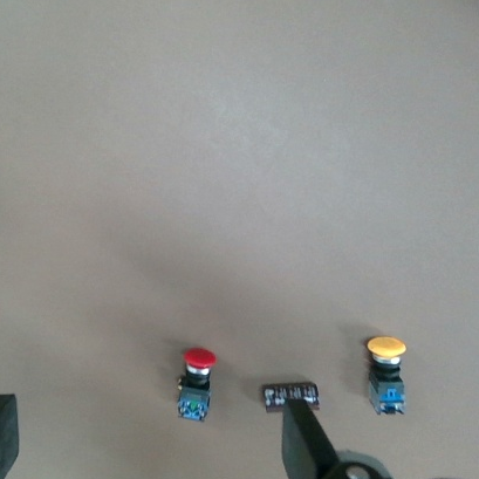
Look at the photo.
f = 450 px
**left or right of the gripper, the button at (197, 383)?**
Right

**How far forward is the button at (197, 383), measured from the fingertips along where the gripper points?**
347 mm

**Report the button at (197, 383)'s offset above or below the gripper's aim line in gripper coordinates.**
Down by 143 mm

